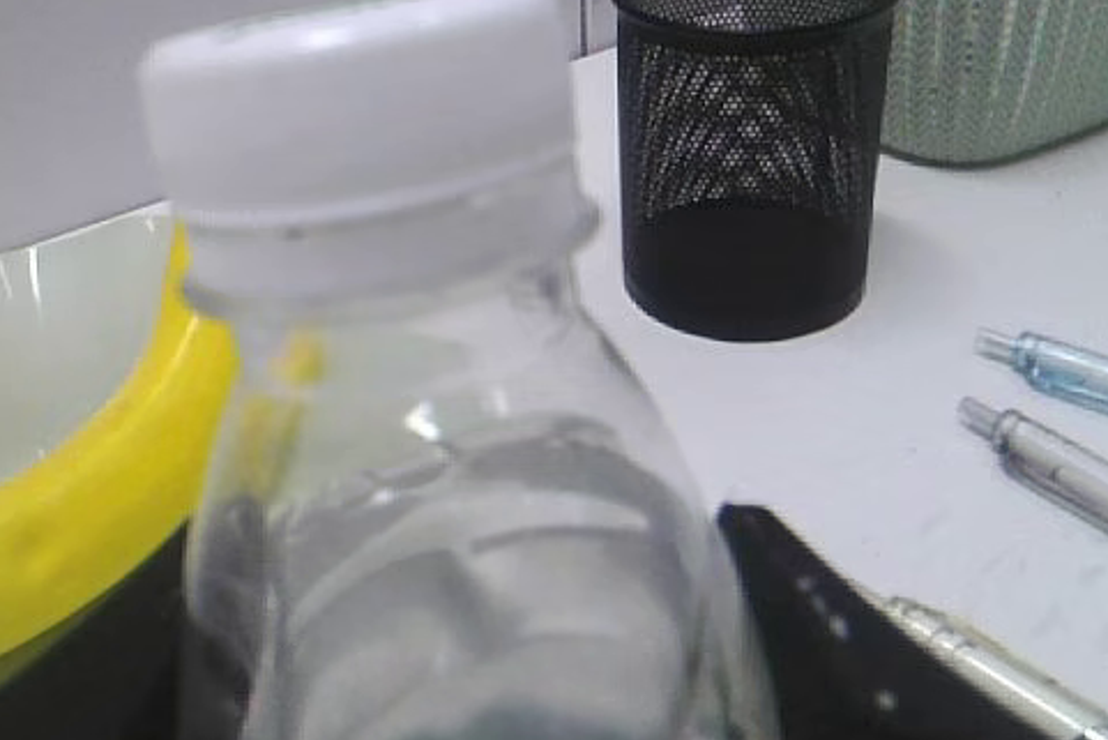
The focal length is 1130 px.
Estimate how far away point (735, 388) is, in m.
0.326
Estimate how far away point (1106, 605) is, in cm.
24.8
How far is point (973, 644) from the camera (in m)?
0.235
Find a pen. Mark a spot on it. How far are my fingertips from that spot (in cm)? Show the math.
Where the fingertips would meet: pixel (477, 577), depth ≈ 12.0 cm
Pen: pixel (1097, 492), depth ≈ 26.9 cm
Ahead = object depth − fingertip depth = 26.9 − 12.0 = 14.9 cm
Right of the fingertips ≈ 14.8 cm
Down from the fingertips ≈ 1.8 cm
Distance = √(ahead² + right² + down²) = √(14.9² + 14.8² + 1.8²) = 21.1 cm
